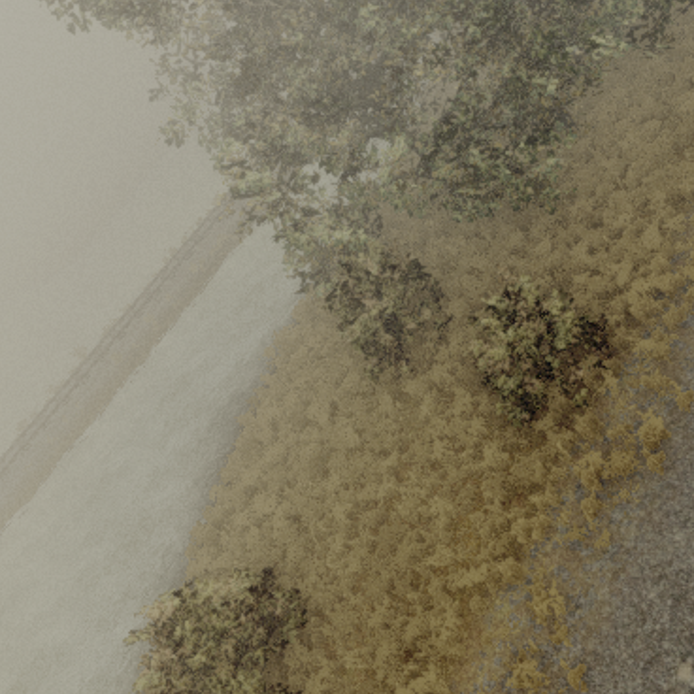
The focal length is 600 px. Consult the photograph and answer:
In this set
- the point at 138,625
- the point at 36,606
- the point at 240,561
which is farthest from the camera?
the point at 36,606

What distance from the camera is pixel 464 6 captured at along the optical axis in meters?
13.7

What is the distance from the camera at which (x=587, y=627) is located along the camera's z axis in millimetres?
9134

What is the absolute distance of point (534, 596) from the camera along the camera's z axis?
9.82 metres

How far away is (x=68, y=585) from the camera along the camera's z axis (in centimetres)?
2145

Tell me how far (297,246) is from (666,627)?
36.8 feet

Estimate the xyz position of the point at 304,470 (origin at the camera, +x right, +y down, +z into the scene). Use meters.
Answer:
(-1.05, 3.26, 15.81)

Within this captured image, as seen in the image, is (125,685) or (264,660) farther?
(125,685)

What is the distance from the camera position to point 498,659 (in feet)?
32.0

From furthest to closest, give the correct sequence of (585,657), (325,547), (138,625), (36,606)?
(36,606) > (138,625) > (325,547) > (585,657)

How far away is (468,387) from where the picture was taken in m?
14.1

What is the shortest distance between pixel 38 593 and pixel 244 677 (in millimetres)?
15304

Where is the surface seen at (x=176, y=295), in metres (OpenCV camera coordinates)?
(-8.71, -2.61, 32.31)

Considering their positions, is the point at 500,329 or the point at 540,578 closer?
the point at 540,578

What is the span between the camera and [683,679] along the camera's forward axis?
785cm

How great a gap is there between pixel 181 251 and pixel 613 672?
31827mm

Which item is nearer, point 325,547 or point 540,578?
point 540,578

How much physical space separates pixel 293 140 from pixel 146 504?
13.4 metres

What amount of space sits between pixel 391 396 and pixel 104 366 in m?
20.5

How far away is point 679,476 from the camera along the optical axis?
9682mm
